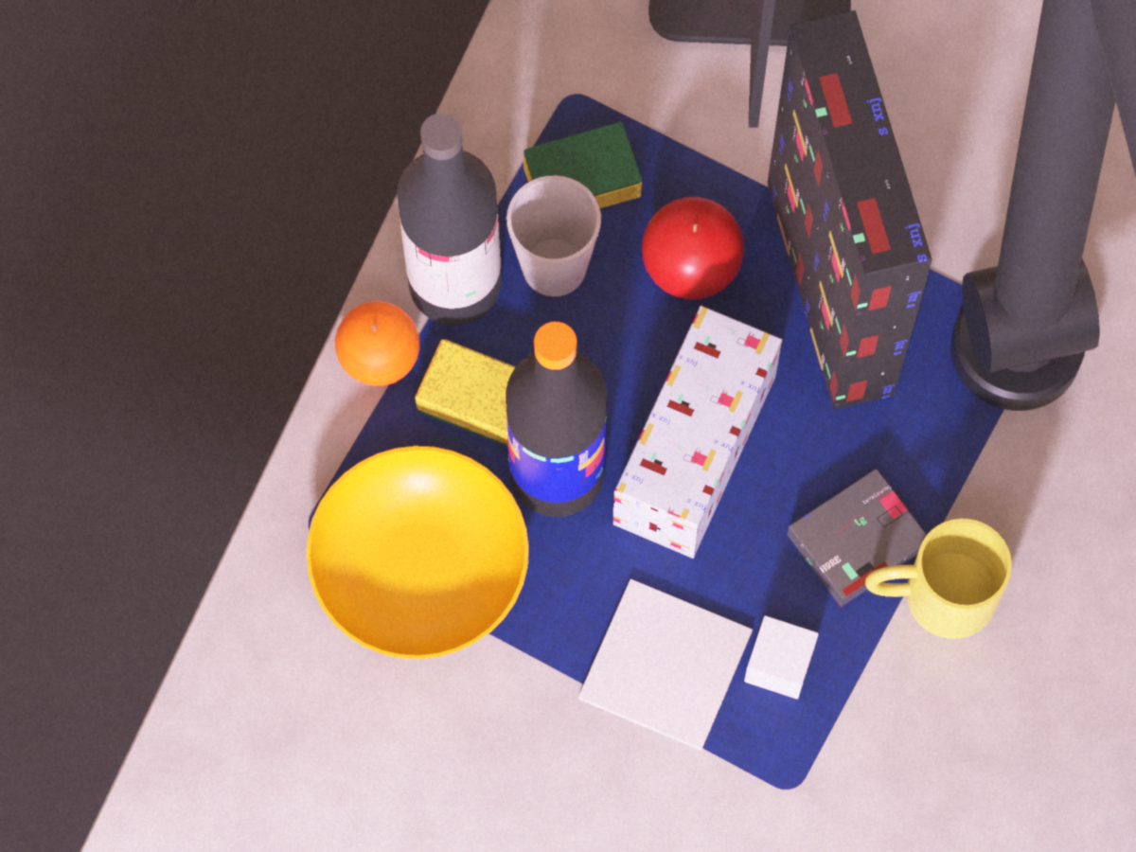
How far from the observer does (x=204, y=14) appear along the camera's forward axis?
11.662ft

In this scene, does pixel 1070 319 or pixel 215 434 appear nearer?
pixel 1070 319

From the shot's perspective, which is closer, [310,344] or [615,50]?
[615,50]

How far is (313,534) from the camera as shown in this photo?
2.565m

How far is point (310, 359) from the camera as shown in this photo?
342.6 centimetres

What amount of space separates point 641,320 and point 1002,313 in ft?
1.013

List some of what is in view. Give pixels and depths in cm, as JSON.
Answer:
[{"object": "bottle", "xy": [556, 425], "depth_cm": 242.2}, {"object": "bowl", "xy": [417, 553], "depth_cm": 259.8}]

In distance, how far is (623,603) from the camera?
258.1cm

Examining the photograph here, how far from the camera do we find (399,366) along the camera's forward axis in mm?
2606

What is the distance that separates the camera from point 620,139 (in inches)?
105.51

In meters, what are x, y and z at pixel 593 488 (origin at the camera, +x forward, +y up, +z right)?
(2.586, -0.050, 0.020)

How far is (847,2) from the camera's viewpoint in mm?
2750

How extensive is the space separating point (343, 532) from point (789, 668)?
37.0 cm

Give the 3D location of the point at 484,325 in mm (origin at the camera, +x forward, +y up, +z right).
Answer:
(2665, 82, -68)

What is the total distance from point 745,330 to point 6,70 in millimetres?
1258

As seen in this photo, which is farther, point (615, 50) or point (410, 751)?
point (615, 50)

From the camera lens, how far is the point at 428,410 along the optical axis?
2.625 m

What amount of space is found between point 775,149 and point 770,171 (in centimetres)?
5.7
